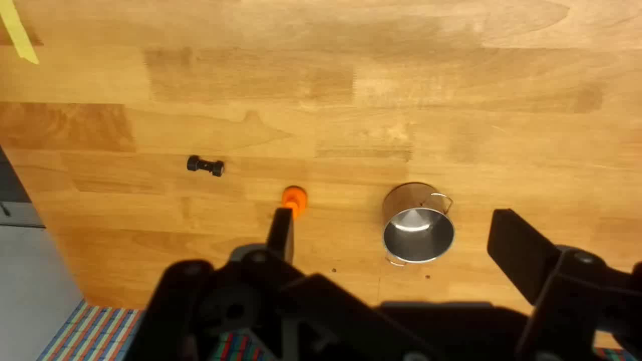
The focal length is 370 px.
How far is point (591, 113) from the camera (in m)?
0.451
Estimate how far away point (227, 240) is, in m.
0.638
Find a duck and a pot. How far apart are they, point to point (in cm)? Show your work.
Duck: pixel (295, 200), depth ≈ 54.5 cm
Pot: pixel (419, 235), depth ≈ 55.6 cm
Gap across the image ≈ 19.3 cm
Depth gap = 55.6 - 54.5 = 1.1 cm
Distance = √(gap across the image² + depth gap²) = √(19.3² + 1.1²) = 19.3 cm
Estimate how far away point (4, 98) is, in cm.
52.9
